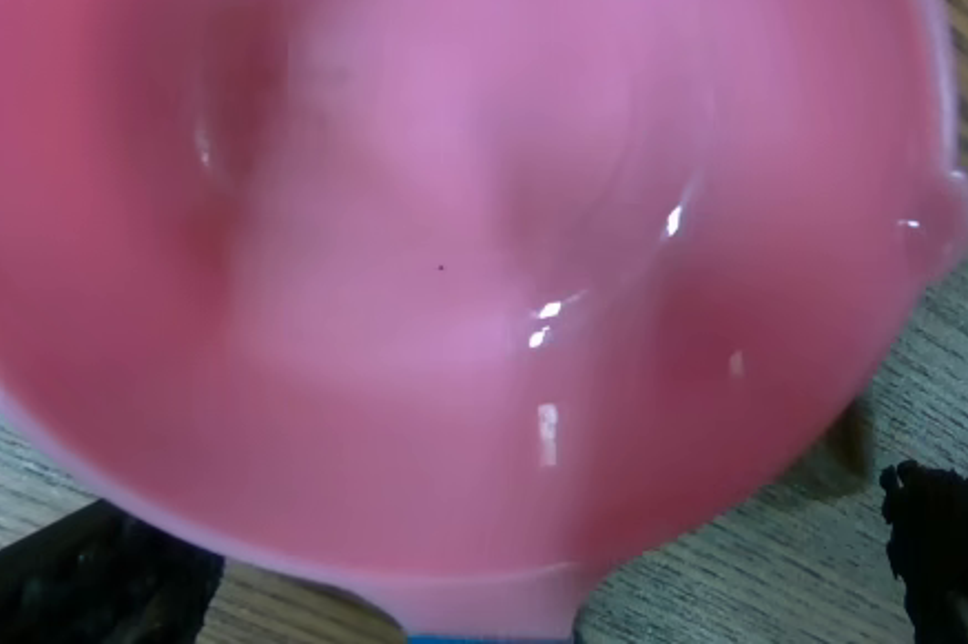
tool tip to the glossy pink plastic scoop at column 417, row 180 along axis: 1 cm.
the glossy pink plastic scoop at column 417, row 180 L/R of the gripper: Left.
wrist image vertical delta from the gripper's centerline to the glossy pink plastic scoop at column 417, row 180: 4 cm up.
